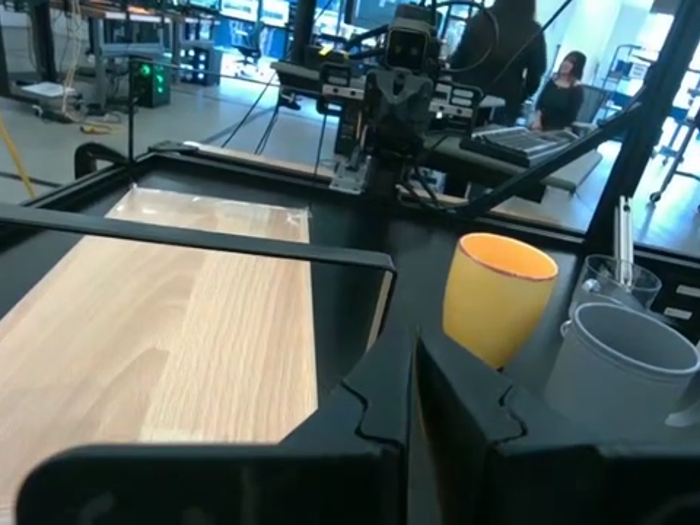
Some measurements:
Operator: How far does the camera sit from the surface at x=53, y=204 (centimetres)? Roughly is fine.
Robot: 54 cm
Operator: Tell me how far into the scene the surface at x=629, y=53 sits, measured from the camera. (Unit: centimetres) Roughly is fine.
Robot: 328 cm
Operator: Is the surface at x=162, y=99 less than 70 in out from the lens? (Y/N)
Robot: N
